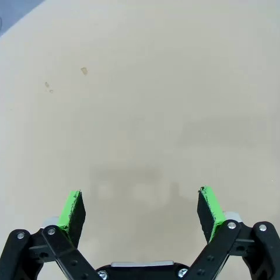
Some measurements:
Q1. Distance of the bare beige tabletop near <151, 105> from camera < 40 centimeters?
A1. yes

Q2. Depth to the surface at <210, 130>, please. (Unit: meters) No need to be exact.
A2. around 0.25 meters

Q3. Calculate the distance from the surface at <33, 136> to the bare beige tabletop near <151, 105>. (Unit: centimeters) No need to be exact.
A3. around 17 centimeters

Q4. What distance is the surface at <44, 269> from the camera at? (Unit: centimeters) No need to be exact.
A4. around 25 centimeters

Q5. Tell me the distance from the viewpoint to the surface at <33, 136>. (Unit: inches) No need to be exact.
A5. around 11 inches

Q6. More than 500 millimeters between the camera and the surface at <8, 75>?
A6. no

